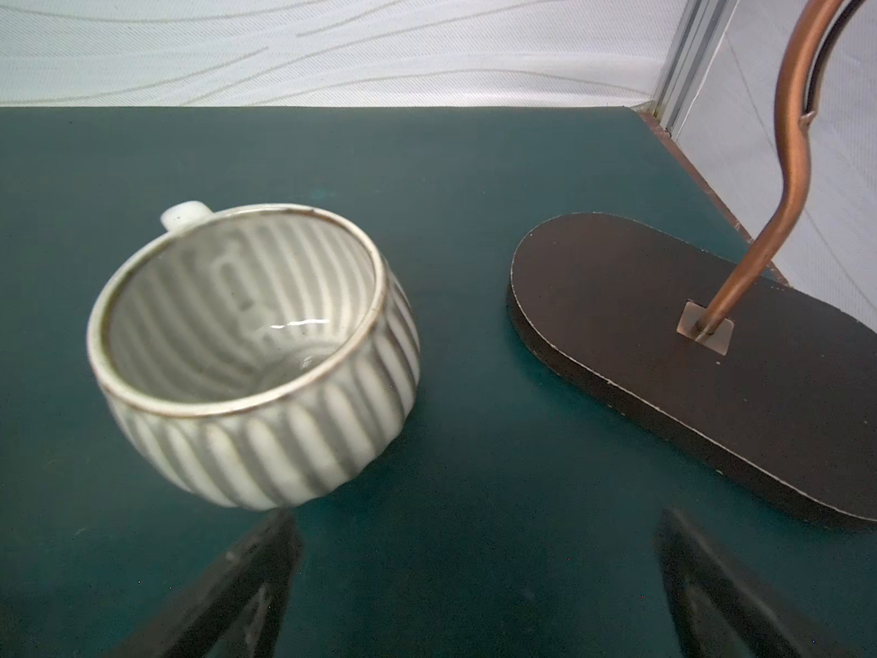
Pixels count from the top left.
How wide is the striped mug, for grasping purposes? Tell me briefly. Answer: From the image, the width of the striped mug is estimated at 10.5 centimetres.
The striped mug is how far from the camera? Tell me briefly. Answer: The distance between the lens and the striped mug is 17.1 centimetres.
